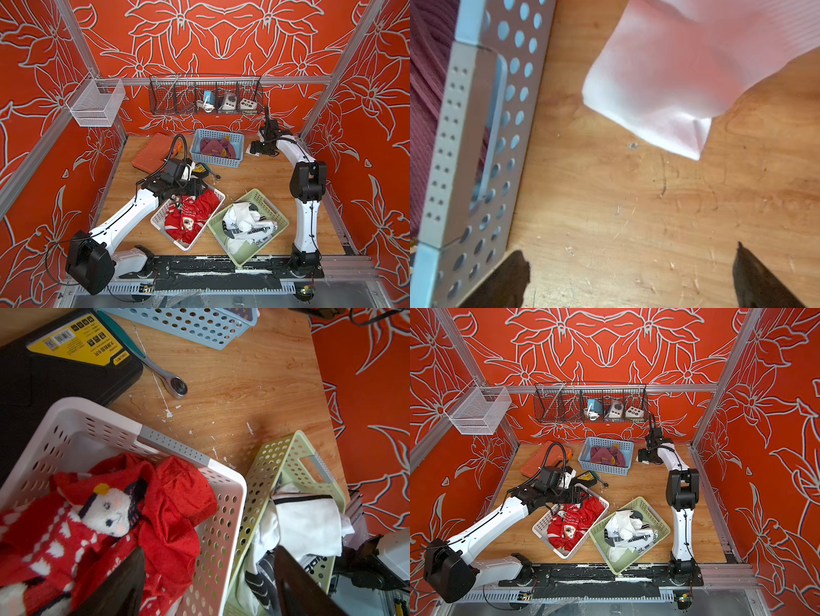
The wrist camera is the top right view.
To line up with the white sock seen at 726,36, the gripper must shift right.
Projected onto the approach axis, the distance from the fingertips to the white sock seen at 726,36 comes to 0.10 meters.
